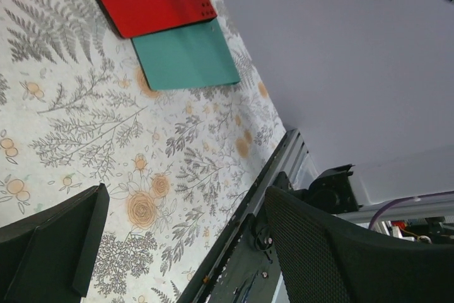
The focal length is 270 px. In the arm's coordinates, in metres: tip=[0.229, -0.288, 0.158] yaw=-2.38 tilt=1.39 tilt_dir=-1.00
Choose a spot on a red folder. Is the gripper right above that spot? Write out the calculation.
Red folder: at (141, 17)
Going straight down, the gripper lands at: (68, 223)
Error right in the image: about 0.041 m
Error up in the image: about 0.287 m
Image right, in the arm's axes = (cos(yaw), sin(yaw)) = (cos(-2.38), sin(-2.38)) = (-0.724, -0.690)
Image up, in the arm's axes = (-sin(yaw), cos(yaw)) = (0.690, -0.724)
Move = error right * image right + error up * image up = 0.041 * (-0.724, -0.690) + 0.287 * (0.690, -0.724) = (0.168, -0.236) m
New position = tip + move = (0.229, -0.288) + (0.168, -0.236) = (0.397, -0.524) m
Distance to move = sqrt(0.168^2 + (-0.236)^2) = 0.290 m
Lined up (within 0.02 m)? 0.290 >= 0.02, so no
